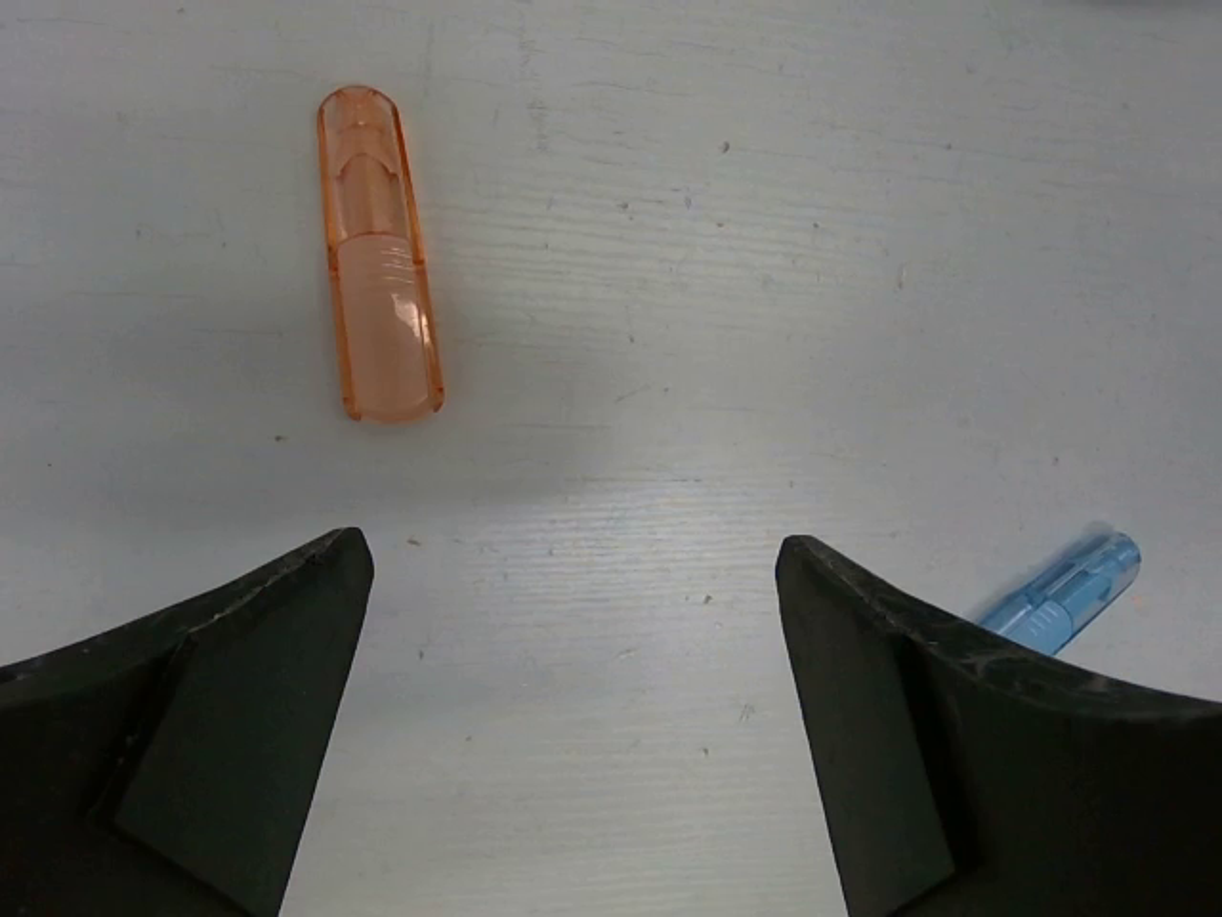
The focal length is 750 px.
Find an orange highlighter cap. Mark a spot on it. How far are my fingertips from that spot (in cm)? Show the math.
Where the fingertips would meet: pixel (569, 550), depth: about 14.9 cm
Orange highlighter cap: pixel (375, 253), depth: about 19.1 cm
Ahead = object depth - fingertip depth = 19.1 - 14.9 = 4.2 cm
Right of the fingertips: about -5.1 cm
Down from the fingertips: about -7.1 cm
Straight-line distance = sqrt(ahead^2 + right^2 + down^2) = sqrt(4.2^2 + (-5.1)^2 + (-7.1)^2) = 9.7 cm
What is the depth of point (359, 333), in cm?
19.4
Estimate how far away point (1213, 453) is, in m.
0.27
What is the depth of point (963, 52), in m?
0.22
